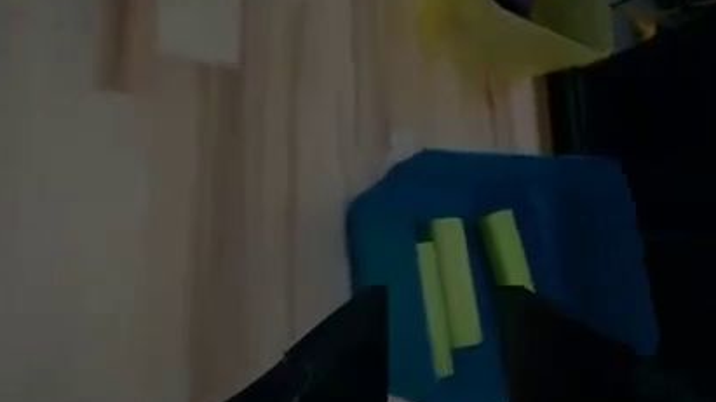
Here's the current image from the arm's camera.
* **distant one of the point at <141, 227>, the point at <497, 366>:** the point at <497, 366>
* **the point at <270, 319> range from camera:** 0.28 meters
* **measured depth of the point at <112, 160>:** 0.26 meters
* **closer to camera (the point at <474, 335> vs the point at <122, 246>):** the point at <122, 246>
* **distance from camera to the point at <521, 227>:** 0.39 meters
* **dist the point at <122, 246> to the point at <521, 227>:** 0.25 meters
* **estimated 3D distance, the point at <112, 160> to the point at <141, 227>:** 0.03 meters
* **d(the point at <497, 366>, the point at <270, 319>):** 0.13 meters
